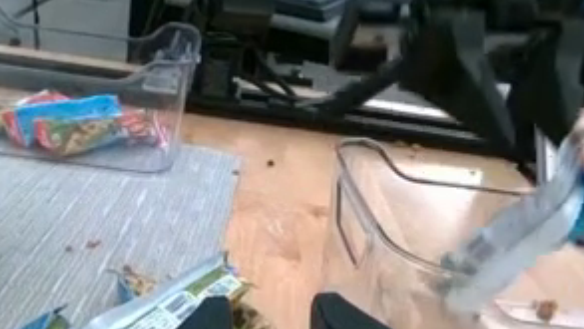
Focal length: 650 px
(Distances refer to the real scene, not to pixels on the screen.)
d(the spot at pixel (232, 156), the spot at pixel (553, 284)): 12.0 inches
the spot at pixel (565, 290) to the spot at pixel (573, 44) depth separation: 6.2 inches
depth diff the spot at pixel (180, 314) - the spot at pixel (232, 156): -12.1 inches
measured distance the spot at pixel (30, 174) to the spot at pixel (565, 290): 17.3 inches
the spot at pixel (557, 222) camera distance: 12.1 inches
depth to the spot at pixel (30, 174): 20.5 inches
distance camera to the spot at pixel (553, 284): 20.9 inches
